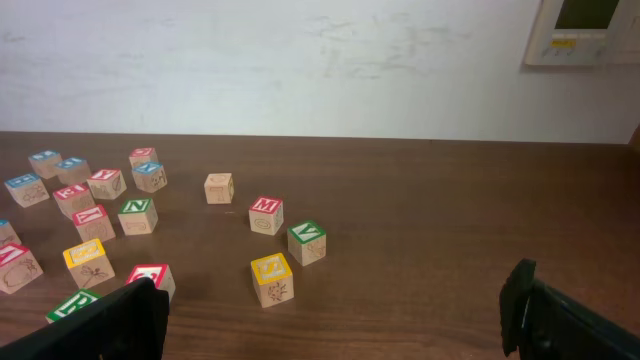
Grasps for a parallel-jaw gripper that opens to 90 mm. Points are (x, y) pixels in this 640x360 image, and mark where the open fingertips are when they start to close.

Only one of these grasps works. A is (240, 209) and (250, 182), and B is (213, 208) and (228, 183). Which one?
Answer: B

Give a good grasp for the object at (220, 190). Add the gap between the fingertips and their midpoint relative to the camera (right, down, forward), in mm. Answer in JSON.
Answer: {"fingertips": [[202, 195], [241, 194]], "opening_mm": 52, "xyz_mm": [-128, 21, 434]}

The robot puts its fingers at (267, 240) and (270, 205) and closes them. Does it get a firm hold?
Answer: Yes

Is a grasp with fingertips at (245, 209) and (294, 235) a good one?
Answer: Yes

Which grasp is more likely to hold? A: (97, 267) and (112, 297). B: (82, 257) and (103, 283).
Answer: B

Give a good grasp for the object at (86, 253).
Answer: [[60, 284], [121, 257]]

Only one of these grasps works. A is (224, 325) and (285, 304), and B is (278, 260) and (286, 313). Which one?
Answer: B

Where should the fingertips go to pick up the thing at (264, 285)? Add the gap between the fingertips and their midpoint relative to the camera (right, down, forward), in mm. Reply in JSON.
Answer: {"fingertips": [[244, 296], [298, 278]], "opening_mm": 53, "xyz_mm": [-41, 100, 300]}

